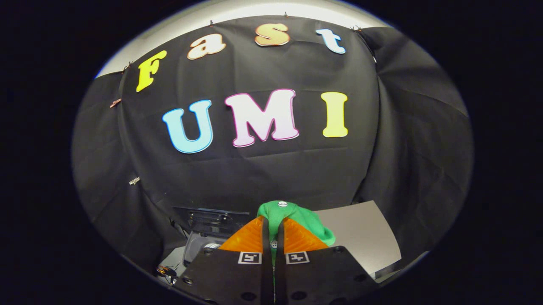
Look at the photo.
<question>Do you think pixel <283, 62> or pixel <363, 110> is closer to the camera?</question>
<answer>Pixel <283, 62></answer>
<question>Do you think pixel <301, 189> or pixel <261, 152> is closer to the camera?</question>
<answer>Pixel <261, 152></answer>
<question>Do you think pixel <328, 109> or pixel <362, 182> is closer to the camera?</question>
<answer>Pixel <328, 109></answer>
